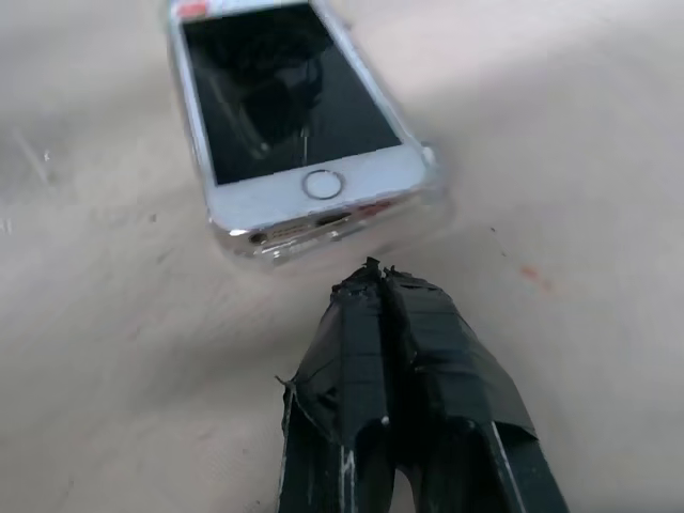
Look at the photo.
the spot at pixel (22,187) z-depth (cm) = 14
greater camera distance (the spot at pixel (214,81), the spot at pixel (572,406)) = spot at pixel (214,81)
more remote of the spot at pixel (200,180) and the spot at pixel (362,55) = spot at pixel (362,55)
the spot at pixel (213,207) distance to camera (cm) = 12
